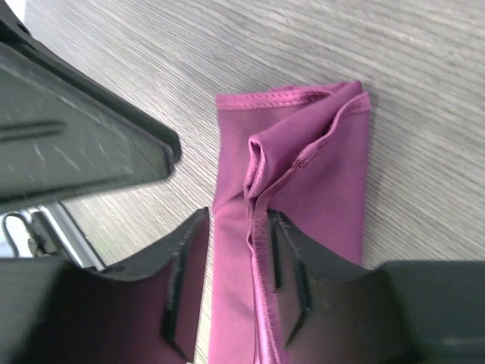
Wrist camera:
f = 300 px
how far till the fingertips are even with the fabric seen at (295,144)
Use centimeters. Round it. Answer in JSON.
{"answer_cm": 2}

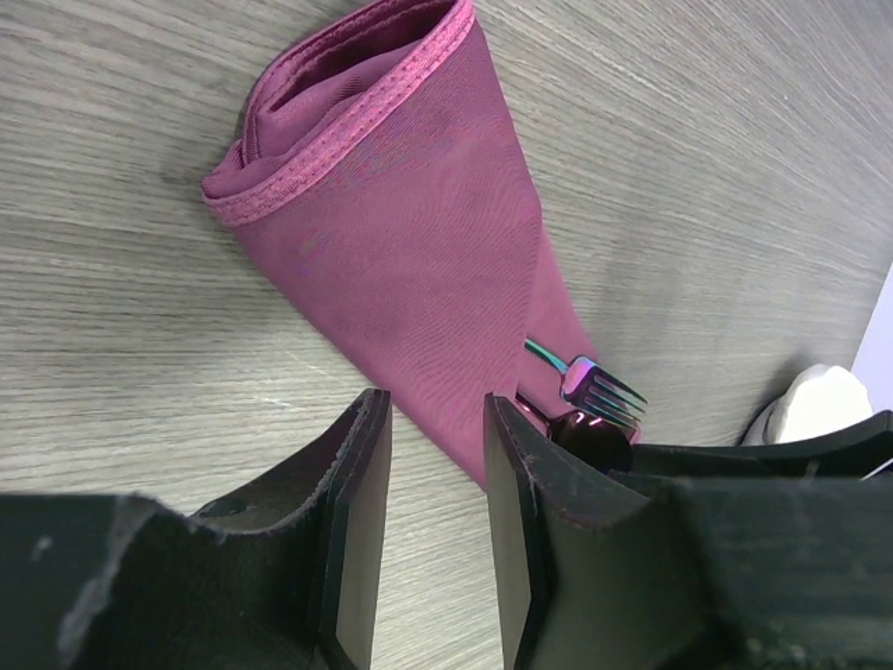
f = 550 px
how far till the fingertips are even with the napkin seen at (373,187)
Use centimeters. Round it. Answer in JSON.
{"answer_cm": 5}

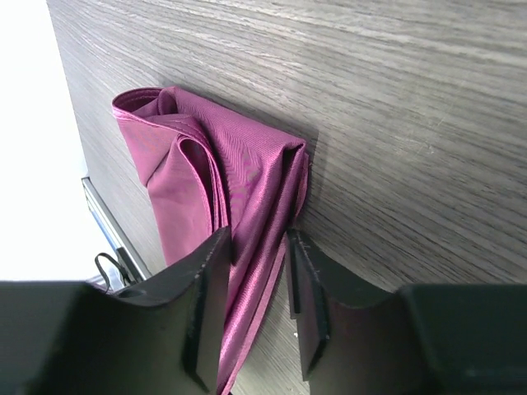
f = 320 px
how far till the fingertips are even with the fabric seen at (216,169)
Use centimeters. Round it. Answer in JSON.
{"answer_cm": 3}

